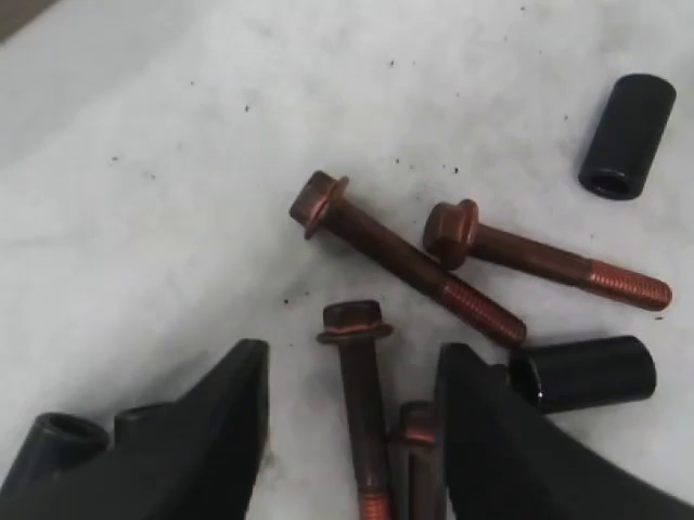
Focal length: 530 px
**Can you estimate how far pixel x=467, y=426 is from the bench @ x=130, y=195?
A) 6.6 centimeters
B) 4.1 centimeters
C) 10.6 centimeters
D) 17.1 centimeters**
C) 10.6 centimeters

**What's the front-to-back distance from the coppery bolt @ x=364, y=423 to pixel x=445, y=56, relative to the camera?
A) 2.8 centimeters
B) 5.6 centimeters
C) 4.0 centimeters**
A) 2.8 centimeters

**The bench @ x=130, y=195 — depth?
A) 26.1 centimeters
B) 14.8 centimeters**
B) 14.8 centimeters

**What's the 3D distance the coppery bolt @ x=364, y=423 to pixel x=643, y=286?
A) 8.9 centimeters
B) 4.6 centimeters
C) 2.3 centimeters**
A) 8.9 centimeters

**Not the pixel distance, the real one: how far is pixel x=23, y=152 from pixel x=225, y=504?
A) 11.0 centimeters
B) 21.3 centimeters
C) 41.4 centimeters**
A) 11.0 centimeters

